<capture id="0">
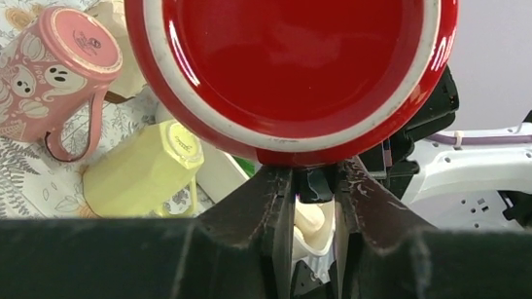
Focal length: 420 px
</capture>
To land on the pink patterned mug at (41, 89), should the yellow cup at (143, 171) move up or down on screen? up
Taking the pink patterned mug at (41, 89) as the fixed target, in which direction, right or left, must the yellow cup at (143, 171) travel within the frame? left
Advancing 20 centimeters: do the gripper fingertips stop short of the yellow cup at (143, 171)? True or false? false
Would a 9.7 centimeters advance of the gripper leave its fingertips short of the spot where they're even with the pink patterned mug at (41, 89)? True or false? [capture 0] true
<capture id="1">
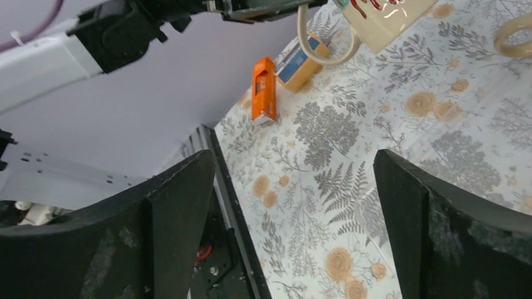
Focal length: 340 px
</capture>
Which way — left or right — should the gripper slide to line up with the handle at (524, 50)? right
